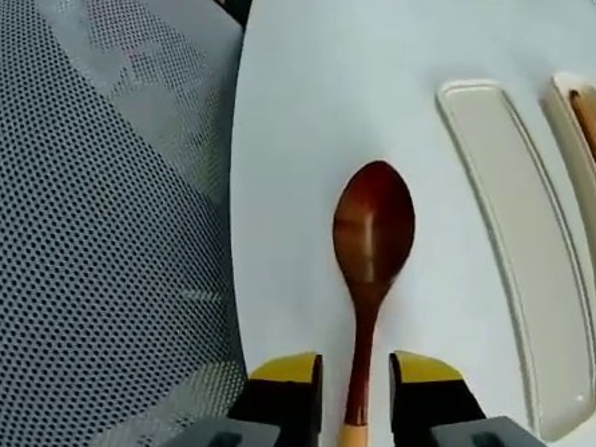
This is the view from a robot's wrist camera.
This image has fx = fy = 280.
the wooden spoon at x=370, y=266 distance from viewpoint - 126 mm
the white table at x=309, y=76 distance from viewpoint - 187 mm
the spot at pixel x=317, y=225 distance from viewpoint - 151 mm
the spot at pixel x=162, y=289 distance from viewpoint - 142 mm
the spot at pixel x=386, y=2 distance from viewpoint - 202 mm
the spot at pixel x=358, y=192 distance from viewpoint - 129 mm
